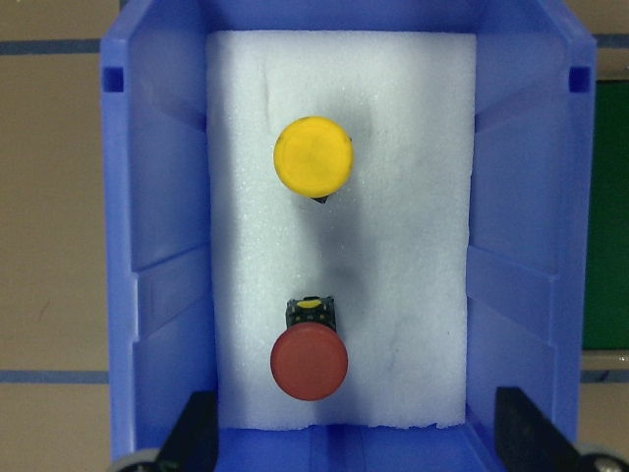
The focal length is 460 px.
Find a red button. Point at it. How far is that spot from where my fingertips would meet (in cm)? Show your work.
Where the fingertips would meet: at (352, 401), depth: about 16.0 cm
Red button: at (309, 354), depth: about 22.5 cm
Ahead = object depth - fingertip depth = 22.5 - 16.0 = 6.5 cm
Right of the fingertips: about -1.6 cm
Down from the fingertips: about 0.0 cm
Distance = sqrt(ahead^2 + right^2 + down^2) = sqrt(6.5^2 + (-1.6)^2 + 0.0^2) = 6.7 cm
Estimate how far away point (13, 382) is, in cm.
34.2
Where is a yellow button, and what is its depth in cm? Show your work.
Position in the image: (313, 154)
Edges: (313, 116), (313, 197)
Span in pixels = 197 - 116 = 81 px
True span: about 3.9 cm
Distance from the camera = focal length * true span / span in pixels = 460 * 3.9 / 81 = 22.1 cm
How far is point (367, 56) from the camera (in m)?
0.291
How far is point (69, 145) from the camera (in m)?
0.328
